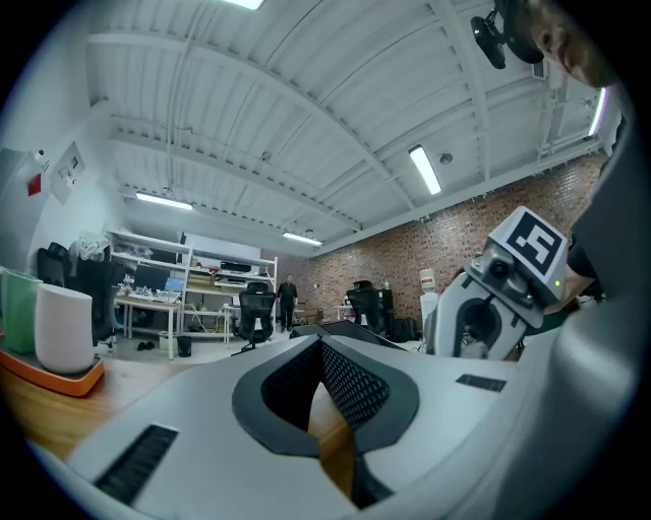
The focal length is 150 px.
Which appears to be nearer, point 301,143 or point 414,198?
point 301,143

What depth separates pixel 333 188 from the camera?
111.34 inches

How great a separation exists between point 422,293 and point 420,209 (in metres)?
1.852

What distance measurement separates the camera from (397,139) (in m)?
1.755

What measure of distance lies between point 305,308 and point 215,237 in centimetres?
363.4

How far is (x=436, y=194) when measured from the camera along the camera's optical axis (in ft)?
9.265

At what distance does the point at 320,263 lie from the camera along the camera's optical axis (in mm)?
5126

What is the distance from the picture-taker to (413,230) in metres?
3.180

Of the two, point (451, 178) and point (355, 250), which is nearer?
point (451, 178)

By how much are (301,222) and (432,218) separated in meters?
3.235

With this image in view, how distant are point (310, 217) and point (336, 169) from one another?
5.523ft

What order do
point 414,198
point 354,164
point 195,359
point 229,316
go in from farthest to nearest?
point 414,198
point 229,316
point 354,164
point 195,359

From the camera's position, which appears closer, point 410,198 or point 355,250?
point 410,198

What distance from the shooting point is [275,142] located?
70.17 inches

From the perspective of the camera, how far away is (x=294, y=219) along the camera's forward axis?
3.942 m

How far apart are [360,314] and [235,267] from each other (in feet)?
10.664

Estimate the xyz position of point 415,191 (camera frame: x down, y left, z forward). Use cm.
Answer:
(-143.8, -195.9, 284.4)

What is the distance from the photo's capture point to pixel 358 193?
9.811 ft

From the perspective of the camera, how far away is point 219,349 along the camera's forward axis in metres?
2.014

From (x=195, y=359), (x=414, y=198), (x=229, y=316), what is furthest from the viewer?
(x=414, y=198)

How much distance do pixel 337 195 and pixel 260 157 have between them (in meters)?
1.633

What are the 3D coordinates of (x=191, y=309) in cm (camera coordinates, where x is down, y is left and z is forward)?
(95.6, 247.4, 227.7)

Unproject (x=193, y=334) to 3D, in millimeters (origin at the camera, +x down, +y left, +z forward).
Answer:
(1447, 2458, 2209)
